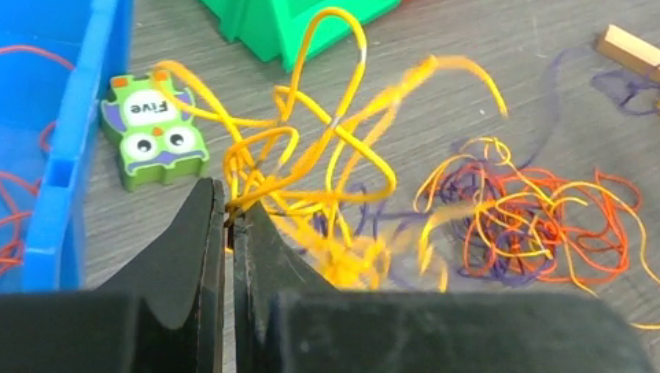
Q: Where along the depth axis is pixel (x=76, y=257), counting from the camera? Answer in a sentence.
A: The camera depth at pixel (x=76, y=257) is 25.3 centimetres.
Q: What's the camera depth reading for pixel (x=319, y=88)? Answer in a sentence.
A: From where the picture was taken, pixel (x=319, y=88) is about 40.7 centimetres away.
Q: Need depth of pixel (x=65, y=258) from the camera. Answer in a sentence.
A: Measured from the camera, pixel (x=65, y=258) is 23.2 centimetres away.
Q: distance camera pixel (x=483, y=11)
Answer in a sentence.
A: The distance between the camera and pixel (x=483, y=11) comes out to 50.7 centimetres.
